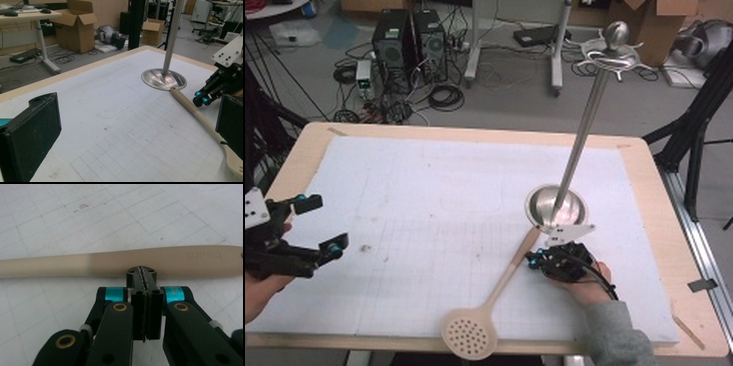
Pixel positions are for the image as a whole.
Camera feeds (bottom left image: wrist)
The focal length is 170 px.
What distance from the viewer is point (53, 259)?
4.21 inches

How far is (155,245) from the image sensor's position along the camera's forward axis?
0.130 meters

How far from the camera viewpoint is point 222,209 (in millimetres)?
143

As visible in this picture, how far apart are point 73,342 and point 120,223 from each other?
0.366 feet

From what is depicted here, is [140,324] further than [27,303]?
No

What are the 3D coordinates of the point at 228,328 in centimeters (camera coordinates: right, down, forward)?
(6.6, 3.3, 10.1)

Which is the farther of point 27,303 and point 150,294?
point 27,303

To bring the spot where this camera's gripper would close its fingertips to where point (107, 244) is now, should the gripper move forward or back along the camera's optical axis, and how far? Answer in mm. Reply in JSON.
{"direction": "forward", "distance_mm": 19}

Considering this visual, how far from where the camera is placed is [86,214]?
0.148 meters

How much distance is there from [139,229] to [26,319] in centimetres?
10.5

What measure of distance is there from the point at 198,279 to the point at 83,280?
0.080 m

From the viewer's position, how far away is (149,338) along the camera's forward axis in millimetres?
77

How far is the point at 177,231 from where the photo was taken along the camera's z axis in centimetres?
13.5

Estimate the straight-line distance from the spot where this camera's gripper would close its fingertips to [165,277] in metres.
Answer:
0.022

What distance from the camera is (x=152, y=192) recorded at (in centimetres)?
15.9

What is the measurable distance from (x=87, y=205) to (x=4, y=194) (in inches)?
3.63

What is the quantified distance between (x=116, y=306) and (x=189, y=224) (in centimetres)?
10.8

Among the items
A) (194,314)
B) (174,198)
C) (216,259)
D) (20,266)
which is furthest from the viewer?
(174,198)

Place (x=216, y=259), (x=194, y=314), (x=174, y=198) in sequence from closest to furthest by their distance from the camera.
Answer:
(x=194, y=314)
(x=216, y=259)
(x=174, y=198)

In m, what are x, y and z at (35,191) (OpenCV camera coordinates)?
(-0.089, -0.087, 0.170)

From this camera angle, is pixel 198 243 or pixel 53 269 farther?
pixel 198 243

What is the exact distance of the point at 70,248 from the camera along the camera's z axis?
0.130 m

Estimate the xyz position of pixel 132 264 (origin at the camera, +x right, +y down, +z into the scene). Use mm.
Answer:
(7, -7, 99)

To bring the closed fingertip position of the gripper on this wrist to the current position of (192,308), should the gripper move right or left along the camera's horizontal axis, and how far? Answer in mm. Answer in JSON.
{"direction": "right", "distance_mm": 17}

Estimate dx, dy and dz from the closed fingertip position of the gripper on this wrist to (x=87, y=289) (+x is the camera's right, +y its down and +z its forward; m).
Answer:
(-0.033, 0.002, 0.000)

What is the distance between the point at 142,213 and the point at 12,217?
0.119 metres

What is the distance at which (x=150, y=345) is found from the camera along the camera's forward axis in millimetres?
92
